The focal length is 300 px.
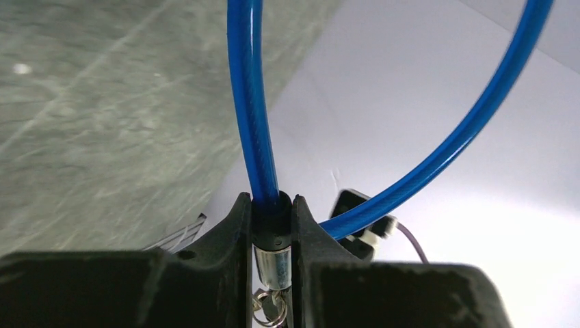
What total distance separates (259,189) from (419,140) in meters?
0.599

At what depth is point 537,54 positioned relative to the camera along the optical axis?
0.612 meters

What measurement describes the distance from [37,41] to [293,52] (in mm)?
432

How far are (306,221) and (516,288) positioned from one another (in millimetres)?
755

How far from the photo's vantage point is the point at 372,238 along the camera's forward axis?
0.306 metres

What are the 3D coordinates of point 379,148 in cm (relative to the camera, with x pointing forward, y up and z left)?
(65.1, 3.8, -20.0)

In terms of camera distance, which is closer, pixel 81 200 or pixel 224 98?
pixel 81 200

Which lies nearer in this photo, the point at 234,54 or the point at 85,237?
the point at 234,54

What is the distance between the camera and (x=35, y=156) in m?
0.180

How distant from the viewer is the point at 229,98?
0.396 m

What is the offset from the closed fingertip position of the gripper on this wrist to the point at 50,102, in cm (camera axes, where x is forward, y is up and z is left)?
(1.7, 5.4, 13.0)

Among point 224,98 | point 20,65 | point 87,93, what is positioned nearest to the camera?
point 20,65

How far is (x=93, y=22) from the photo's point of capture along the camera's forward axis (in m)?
0.161

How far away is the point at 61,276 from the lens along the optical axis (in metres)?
0.032

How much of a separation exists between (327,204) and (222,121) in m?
0.338

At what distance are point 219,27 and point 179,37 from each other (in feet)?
0.172

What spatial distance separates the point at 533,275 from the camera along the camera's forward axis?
0.626m

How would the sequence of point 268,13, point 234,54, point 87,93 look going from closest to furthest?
point 234,54 < point 87,93 < point 268,13

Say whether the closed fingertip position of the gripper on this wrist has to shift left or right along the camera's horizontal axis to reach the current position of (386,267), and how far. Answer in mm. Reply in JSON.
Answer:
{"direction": "right", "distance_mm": 17}

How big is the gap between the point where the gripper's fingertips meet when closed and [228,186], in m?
0.558

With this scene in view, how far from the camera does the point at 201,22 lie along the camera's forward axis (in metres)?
0.243

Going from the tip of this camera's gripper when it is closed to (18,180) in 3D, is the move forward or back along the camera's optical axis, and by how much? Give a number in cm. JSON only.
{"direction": "forward", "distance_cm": 3.1}

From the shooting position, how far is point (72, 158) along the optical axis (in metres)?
0.207

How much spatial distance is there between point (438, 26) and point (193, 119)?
0.579m

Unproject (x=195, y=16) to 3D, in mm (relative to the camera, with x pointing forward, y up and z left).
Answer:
(233, 118, 74)

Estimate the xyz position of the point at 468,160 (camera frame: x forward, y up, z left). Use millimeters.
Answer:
(633, 11, -386)

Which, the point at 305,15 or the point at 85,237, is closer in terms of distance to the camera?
the point at 85,237
